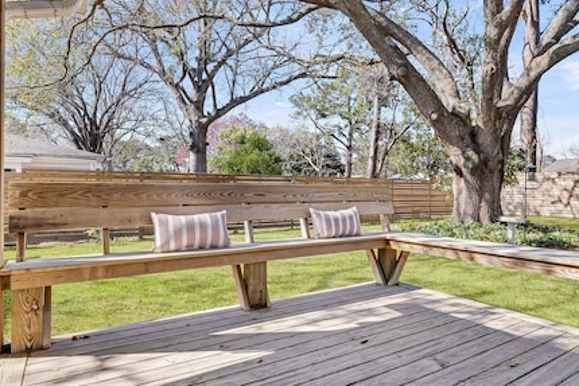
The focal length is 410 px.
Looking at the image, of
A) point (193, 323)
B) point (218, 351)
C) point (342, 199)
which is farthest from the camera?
point (342, 199)

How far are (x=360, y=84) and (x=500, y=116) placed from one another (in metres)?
5.85

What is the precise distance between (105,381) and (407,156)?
10.7 m

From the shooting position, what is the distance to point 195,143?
12.9m

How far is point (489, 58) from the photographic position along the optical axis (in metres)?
5.94

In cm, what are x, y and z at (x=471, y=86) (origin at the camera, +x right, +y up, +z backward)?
(342, 199, -726)

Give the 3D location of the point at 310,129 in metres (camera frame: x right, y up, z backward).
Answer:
(0.91, 2.59, -16.71)

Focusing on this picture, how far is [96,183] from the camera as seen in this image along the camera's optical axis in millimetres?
3109

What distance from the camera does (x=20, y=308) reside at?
2.58m

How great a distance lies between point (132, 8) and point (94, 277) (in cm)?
951

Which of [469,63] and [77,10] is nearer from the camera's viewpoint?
[77,10]

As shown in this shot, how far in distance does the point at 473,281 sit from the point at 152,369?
10.8ft

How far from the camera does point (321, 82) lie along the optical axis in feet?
41.5

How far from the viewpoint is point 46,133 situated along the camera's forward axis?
58.8 ft

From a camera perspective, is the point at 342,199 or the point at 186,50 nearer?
the point at 342,199

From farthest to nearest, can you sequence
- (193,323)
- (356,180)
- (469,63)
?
(356,180), (469,63), (193,323)

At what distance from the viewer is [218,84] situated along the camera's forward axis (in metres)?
13.9

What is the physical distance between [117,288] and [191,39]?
10.2 m

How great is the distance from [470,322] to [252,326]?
1.52 meters

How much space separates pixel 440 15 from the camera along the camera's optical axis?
28.6 feet

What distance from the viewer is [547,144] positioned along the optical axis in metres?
18.8

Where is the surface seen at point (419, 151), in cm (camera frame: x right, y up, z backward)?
(365, 117, -1105)
